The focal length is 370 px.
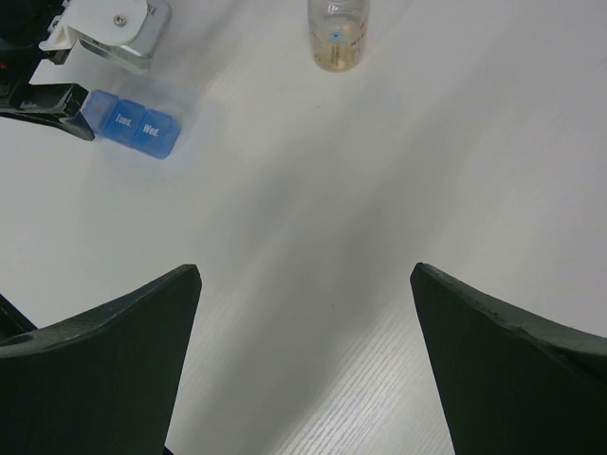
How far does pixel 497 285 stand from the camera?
308 mm

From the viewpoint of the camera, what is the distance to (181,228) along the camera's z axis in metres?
0.33

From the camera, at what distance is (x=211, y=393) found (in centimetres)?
30.8

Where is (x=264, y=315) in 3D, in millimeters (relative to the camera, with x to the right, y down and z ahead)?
(-37, 73, 316)

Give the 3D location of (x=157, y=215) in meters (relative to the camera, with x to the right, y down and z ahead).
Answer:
(-0.137, -0.013, 0.337)

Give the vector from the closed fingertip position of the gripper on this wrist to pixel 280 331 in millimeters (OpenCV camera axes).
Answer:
(-22, 69, 163)

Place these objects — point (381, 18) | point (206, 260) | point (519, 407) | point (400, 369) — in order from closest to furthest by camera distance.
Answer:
point (519, 407)
point (400, 369)
point (206, 260)
point (381, 18)

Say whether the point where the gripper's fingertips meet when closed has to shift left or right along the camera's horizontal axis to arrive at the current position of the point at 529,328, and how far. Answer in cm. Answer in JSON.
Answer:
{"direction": "right", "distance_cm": 5.0}

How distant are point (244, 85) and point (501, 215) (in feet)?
0.86

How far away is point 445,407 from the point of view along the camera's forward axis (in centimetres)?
11.7

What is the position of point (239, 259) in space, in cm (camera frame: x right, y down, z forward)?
(-6.0, 2.6, 32.5)

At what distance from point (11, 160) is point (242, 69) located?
0.791 feet

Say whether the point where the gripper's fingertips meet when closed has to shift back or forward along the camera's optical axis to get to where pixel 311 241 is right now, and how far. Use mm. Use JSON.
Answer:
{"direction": "forward", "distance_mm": 174}

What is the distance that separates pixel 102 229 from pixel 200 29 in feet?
0.71

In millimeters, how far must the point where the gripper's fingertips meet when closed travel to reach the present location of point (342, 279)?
172

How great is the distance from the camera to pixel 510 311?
94 mm

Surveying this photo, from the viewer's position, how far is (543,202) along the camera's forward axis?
1.038 ft

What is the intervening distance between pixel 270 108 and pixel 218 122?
51mm

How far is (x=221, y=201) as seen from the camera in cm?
33.5

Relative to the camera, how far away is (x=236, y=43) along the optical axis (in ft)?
1.19

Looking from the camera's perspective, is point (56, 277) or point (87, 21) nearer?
point (87, 21)

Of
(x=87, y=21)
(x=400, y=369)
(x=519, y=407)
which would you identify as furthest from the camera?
(x=400, y=369)

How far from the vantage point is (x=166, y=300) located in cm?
11.6

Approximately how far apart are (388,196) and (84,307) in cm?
28.7

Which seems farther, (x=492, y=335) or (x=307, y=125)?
(x=307, y=125)
